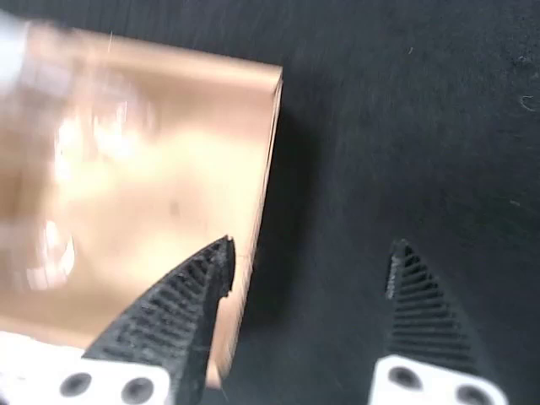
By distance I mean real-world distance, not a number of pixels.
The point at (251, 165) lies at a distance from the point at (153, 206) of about 6.5 centimetres.
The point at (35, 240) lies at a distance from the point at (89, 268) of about 3.8 centimetres.
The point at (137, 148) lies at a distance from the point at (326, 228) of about 12.6 centimetres.
